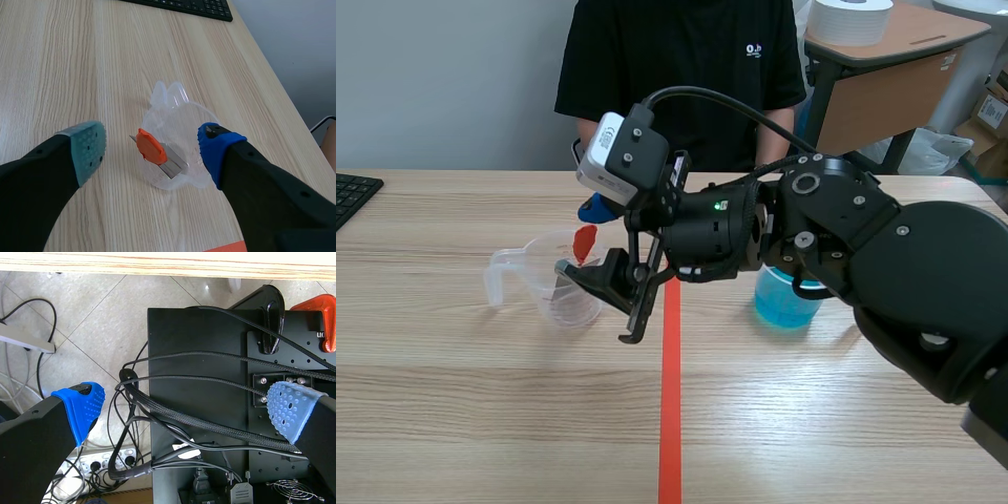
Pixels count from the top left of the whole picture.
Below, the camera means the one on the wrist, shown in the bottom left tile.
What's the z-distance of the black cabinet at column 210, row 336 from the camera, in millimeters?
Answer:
Roughly 327 mm.
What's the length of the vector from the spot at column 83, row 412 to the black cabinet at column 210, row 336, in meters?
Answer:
Roughly 0.271 m.
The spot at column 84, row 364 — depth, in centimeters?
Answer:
Roughly 77.1 cm.
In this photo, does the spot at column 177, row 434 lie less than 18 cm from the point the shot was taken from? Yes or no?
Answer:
No.
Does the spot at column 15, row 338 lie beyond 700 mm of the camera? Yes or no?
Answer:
No.
